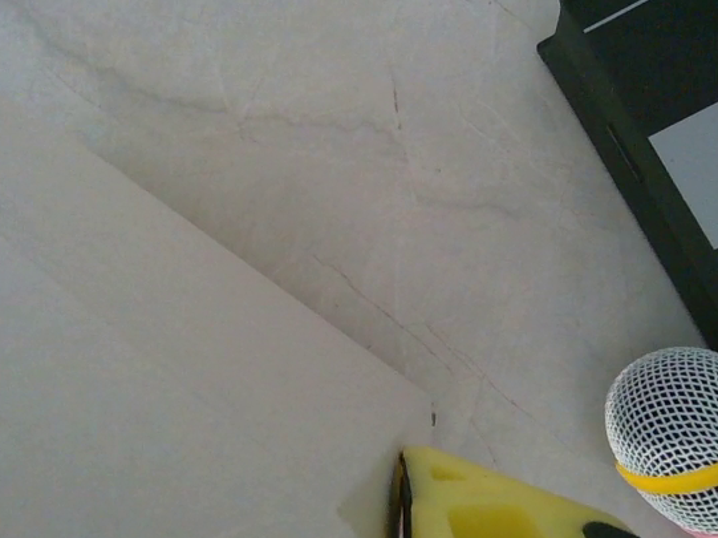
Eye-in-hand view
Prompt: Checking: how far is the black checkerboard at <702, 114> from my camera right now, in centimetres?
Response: Somewhere near 15.6 centimetres.

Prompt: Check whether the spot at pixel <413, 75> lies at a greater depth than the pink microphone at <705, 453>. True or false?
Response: True

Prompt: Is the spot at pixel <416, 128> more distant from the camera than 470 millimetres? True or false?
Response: False

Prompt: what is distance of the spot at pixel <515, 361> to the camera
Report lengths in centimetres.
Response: The spot at pixel <515, 361> sits about 19.8 centimetres away.

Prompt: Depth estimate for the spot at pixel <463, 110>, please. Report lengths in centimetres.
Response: Maybe 21.1 centimetres.

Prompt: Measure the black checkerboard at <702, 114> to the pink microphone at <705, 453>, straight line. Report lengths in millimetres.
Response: About 101 millimetres.

